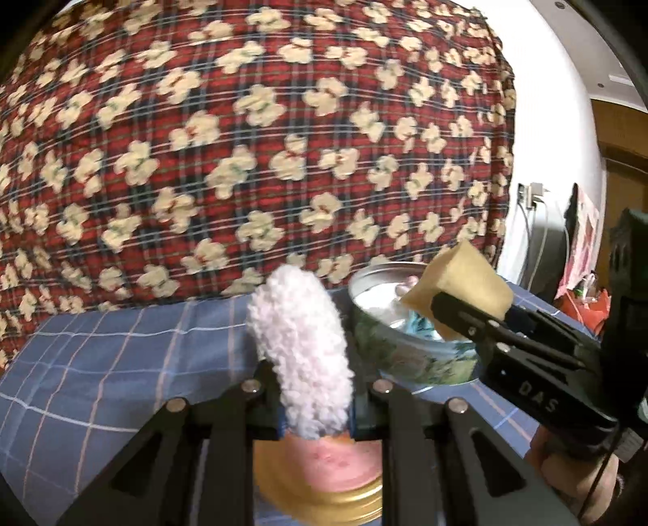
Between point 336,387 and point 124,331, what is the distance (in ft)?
1.300

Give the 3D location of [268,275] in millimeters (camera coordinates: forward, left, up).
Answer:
(443, 88, 3)

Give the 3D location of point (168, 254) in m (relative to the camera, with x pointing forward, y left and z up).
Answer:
(0.352, 0.243, 0.036)

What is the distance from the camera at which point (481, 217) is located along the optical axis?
57.2 centimetres

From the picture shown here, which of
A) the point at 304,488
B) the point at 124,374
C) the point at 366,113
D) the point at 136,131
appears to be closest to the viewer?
the point at 304,488

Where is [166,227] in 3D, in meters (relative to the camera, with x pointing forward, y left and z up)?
(0.333, 0.238, 0.078)

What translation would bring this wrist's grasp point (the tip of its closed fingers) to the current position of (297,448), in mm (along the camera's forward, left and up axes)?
(5, 13, -79)

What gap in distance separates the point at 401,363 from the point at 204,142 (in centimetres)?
39.8

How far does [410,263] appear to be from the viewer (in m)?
0.461

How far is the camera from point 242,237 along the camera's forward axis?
1.278 feet

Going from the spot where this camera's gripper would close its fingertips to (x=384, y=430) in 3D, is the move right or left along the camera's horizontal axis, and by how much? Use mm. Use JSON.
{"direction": "right", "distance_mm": 22}

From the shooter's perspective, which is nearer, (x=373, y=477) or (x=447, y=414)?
(x=447, y=414)

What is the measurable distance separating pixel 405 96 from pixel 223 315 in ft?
1.792

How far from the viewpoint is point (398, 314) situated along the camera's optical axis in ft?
1.054

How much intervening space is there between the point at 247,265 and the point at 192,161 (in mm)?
199

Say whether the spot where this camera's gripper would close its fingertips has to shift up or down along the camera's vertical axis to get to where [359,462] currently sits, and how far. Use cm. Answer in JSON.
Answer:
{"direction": "down", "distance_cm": 8.5}

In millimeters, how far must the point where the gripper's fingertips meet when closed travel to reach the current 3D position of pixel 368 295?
320

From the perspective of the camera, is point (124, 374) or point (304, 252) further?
point (304, 252)

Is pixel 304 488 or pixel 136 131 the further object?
pixel 136 131

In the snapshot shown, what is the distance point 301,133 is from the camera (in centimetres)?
34.8

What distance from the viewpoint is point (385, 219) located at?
19.25 inches

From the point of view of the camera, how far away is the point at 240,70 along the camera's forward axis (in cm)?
27.1

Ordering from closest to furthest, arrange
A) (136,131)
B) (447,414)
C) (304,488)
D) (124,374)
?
1. (447,414)
2. (304,488)
3. (124,374)
4. (136,131)

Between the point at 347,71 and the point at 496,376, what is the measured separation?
0.463 m

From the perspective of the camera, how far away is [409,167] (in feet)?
1.505

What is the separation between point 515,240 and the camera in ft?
2.265

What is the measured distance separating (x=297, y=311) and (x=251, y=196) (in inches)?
13.13
